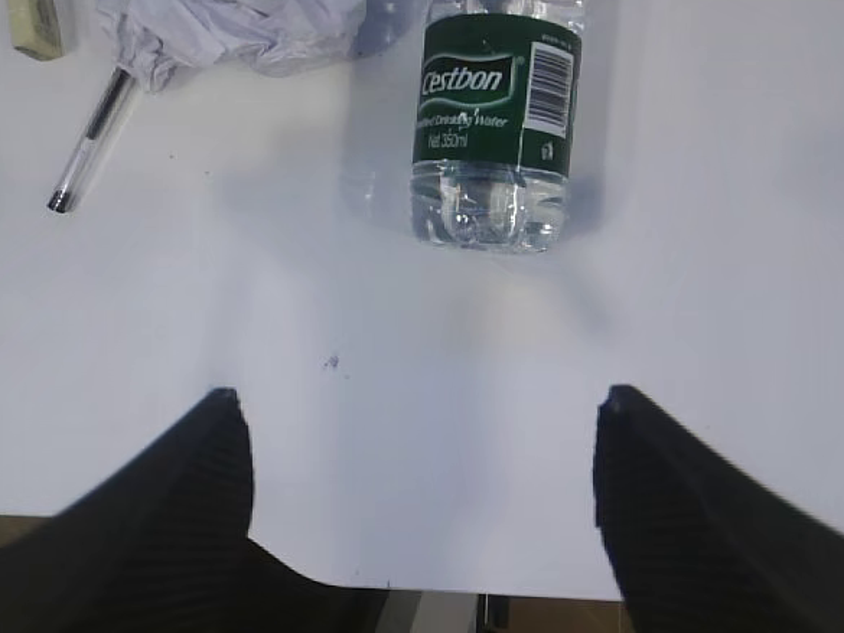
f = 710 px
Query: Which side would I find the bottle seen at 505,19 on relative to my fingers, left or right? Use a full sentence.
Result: For alignment with the bottle seen at 505,19, the direction of travel is right.
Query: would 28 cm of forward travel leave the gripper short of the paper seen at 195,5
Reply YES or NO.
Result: NO
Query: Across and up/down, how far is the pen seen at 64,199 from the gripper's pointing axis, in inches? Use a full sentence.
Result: To line the gripper up with the pen seen at 64,199 in its own frame, it should move 6.3 in left and 1.5 in down.
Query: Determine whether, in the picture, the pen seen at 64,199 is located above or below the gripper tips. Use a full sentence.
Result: The pen seen at 64,199 appears above the gripper tips in the picture.
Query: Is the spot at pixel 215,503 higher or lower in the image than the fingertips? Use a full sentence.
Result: In the image, the spot at pixel 215,503 appears lower than the fingertips.
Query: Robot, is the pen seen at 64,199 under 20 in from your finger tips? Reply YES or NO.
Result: YES
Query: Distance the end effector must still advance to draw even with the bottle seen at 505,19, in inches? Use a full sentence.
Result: The along-axis distance from the fingertips to the bottle seen at 505,19 works out to 6.5 in.
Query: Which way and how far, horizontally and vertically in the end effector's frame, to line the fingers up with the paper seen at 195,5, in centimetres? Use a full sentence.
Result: To line the gripper up with the paper seen at 195,5 in its own frame, it should move 8.2 cm left and 4.9 cm up.
